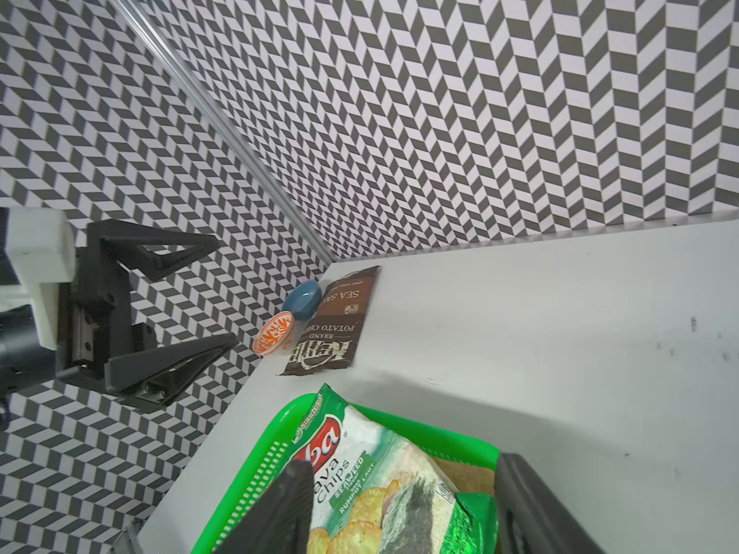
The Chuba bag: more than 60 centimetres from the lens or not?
no

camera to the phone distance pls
There isn't a phone in this view.

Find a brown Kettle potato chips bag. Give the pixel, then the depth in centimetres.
(331, 326), 65.6 centimetres

